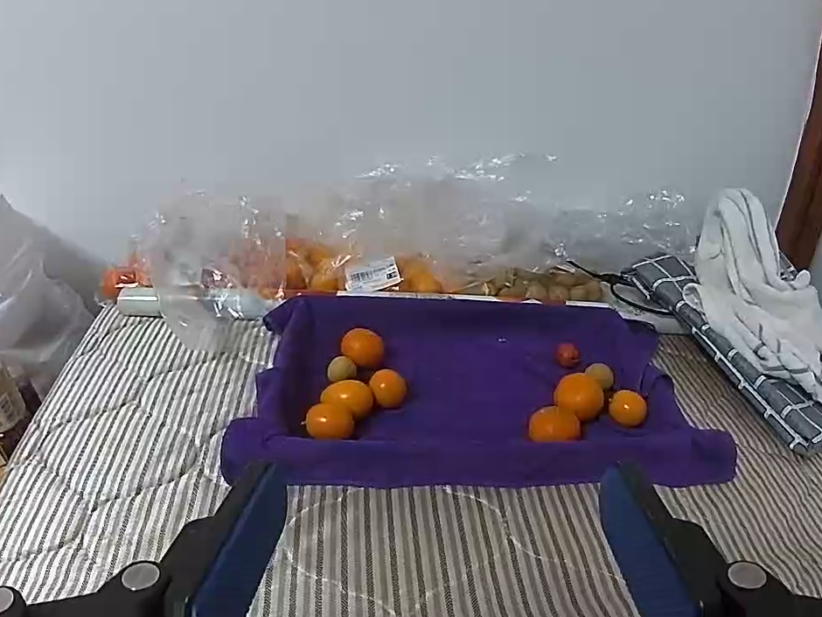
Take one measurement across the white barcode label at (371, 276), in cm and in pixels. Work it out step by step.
Physical size ≈ 5.9 cm
Opposite edges: (345, 283), (398, 269)
Size in the image = √((398 − 345)² + (283 − 269)²) = 55 px
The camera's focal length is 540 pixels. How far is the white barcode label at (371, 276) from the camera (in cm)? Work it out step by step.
Distance from the camera = focal length × physical size ÷ size in the image = 540 × 5.9 ÷ 55 = 57.9 cm
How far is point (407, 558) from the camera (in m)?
0.32
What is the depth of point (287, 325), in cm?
49.9
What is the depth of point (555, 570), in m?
0.32
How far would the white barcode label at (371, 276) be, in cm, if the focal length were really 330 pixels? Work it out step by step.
Distance from the camera = focal length × physical size ÷ size in the image = 330 × 5.9 ÷ 55 = 35.4 cm
